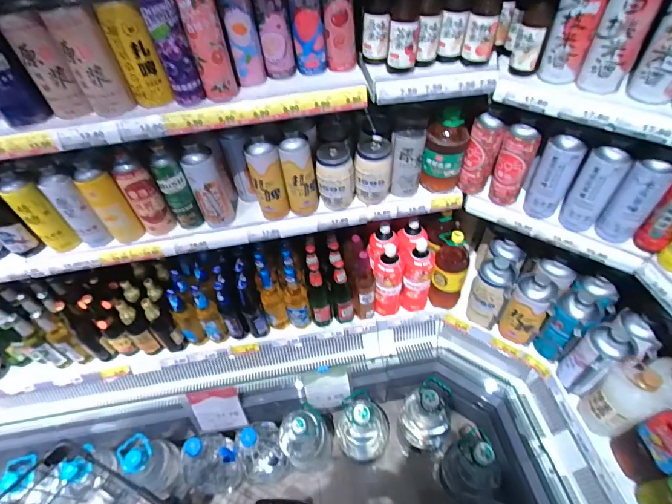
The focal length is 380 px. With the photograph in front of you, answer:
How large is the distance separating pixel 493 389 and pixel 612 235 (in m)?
0.587

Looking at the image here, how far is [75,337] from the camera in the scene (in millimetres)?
1241

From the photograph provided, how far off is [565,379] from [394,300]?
1.936 feet

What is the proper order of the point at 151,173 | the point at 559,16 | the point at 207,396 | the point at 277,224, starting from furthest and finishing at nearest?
1. the point at 207,396
2. the point at 277,224
3. the point at 151,173
4. the point at 559,16

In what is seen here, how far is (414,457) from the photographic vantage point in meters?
1.452

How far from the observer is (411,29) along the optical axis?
0.742 m

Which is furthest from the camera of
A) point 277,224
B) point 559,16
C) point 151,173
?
point 277,224

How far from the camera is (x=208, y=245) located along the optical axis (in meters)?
1.085

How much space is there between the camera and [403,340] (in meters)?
1.412

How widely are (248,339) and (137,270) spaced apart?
451 millimetres

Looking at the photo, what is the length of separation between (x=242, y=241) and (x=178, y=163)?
0.274m

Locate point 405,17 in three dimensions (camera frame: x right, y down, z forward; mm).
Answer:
(136, -461, 736)

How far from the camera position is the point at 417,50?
0.799 m

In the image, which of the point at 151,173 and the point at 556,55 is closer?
the point at 556,55

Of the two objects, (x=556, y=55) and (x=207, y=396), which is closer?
(x=556, y=55)

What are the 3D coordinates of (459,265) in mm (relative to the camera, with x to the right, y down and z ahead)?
(391, 42, 1192)

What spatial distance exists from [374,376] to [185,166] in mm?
908

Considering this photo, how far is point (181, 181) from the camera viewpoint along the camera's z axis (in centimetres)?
95.5

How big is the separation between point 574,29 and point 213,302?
1145mm

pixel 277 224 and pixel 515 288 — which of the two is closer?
pixel 277 224

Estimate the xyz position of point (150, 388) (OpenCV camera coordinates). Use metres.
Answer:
(-0.637, 0.467, 1.290)

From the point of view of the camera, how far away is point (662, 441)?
36.76 inches

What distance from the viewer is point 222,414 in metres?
1.258
